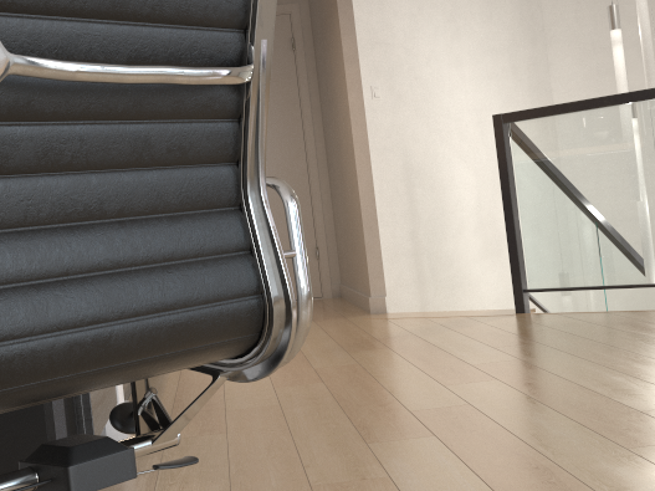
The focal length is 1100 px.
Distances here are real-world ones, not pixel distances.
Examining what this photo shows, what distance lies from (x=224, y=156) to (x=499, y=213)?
6089 millimetres

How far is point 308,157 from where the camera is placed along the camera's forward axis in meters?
7.89

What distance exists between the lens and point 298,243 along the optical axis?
148 cm

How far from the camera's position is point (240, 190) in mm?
1450

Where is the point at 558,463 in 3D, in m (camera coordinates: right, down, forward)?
(0.51, 0.48, 2.51)

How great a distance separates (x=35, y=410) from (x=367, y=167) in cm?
413

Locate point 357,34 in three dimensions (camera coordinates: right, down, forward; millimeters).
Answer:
(170, -1215, 6323)

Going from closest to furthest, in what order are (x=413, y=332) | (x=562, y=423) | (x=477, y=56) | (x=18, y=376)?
(x=18, y=376), (x=562, y=423), (x=413, y=332), (x=477, y=56)

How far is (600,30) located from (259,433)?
576 cm

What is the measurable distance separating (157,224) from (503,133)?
440 centimetres

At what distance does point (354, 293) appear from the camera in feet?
23.2

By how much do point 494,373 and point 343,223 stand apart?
11.8 ft

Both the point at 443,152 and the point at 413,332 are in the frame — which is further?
the point at 443,152

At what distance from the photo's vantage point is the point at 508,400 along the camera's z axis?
3305 millimetres

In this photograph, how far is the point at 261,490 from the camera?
2512 millimetres

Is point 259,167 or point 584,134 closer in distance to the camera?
point 259,167

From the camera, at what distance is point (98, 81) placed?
116cm

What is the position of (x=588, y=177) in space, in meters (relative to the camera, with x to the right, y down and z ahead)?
(1.23, -0.33, 5.34)

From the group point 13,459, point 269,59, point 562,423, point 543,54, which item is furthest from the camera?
point 543,54

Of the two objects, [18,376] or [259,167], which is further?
[259,167]

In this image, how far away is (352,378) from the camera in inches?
159

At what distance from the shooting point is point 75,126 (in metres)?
1.22

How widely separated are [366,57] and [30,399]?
17.5ft
